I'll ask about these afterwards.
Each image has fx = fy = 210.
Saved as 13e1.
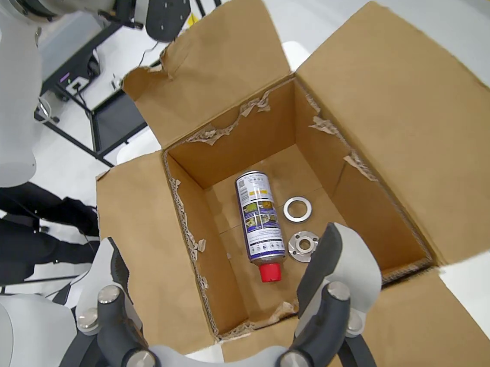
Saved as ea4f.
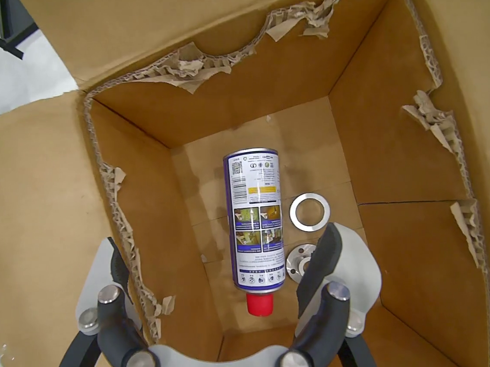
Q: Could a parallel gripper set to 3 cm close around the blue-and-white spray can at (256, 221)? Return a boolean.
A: False
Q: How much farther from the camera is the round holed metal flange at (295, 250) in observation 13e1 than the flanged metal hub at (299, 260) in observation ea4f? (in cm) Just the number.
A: 9.5
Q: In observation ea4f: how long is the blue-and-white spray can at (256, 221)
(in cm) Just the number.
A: 19.7
